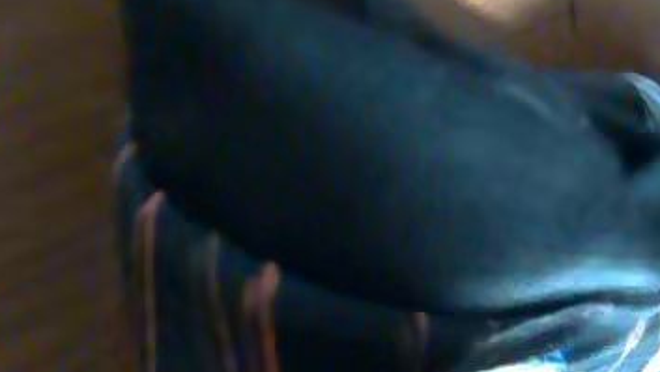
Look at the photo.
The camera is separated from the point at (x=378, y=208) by 9.0 centimetres.
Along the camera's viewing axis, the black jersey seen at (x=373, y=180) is 8.9 centimetres out.
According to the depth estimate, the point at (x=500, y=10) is 10.6 centimetres from the camera.
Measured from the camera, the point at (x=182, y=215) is 8.1 centimetres away.
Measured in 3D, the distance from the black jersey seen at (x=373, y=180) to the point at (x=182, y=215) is 2.7 centimetres.
